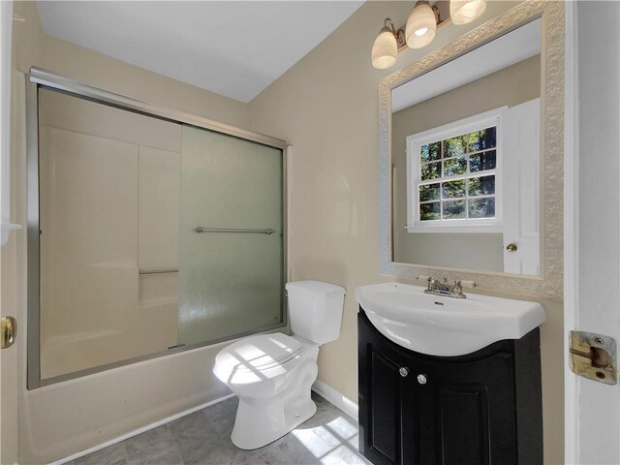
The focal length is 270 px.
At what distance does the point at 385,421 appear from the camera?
1122 mm

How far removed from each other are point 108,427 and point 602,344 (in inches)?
78.7

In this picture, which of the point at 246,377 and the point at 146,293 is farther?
the point at 146,293

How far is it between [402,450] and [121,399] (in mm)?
1442

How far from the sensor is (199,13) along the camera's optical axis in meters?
1.61

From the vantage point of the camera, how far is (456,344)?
2.85ft

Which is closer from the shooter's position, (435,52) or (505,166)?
(505,166)

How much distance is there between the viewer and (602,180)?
0.37m

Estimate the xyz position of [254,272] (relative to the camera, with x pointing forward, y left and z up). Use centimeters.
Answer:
(210, 43, -31)

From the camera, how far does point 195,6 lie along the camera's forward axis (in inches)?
61.7

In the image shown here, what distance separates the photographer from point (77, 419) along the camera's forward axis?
4.46ft

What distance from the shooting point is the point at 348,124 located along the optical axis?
5.45 ft

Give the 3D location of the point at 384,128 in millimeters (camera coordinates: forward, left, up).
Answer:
(1446, -391, 549)

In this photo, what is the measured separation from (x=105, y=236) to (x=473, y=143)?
2.47m

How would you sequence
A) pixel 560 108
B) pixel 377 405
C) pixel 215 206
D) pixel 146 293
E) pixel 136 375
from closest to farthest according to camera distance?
pixel 560 108 → pixel 377 405 → pixel 136 375 → pixel 215 206 → pixel 146 293

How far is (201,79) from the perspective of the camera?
2301mm

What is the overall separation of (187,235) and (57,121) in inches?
47.0

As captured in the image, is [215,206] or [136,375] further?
[215,206]

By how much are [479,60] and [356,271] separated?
113cm

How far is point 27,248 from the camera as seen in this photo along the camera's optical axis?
1246mm

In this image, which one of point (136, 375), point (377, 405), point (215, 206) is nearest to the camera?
point (377, 405)

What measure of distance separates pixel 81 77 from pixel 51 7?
16.2 inches

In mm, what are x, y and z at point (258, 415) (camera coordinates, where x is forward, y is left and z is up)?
(1416, 267, -942)
